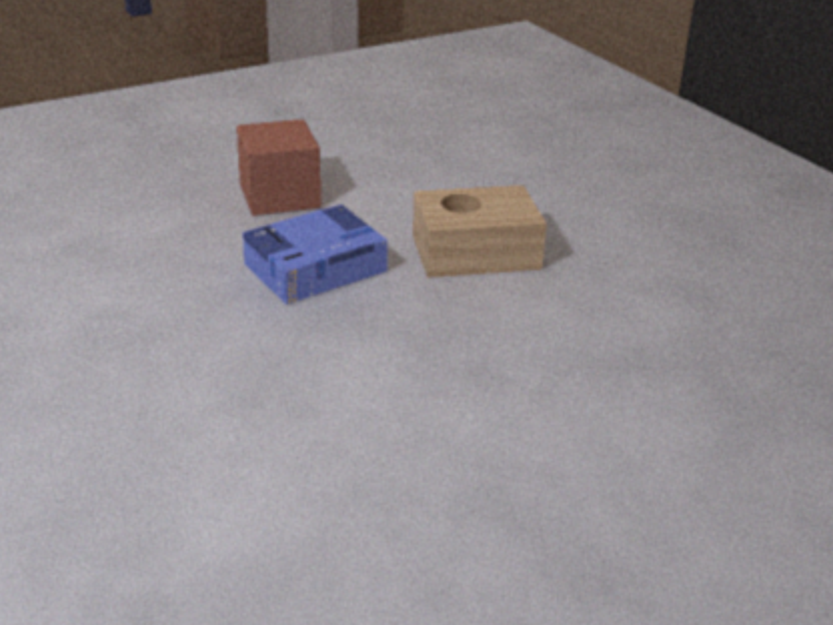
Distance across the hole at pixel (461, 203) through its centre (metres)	0.023
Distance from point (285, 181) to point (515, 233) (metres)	0.146
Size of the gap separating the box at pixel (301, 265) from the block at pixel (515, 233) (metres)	0.021
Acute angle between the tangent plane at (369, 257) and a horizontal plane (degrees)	89
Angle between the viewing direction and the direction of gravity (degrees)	56
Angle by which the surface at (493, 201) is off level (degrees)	0
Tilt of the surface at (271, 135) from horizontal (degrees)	0
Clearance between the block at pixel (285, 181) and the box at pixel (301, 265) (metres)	0.035
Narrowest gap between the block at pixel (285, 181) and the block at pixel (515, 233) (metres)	0.064
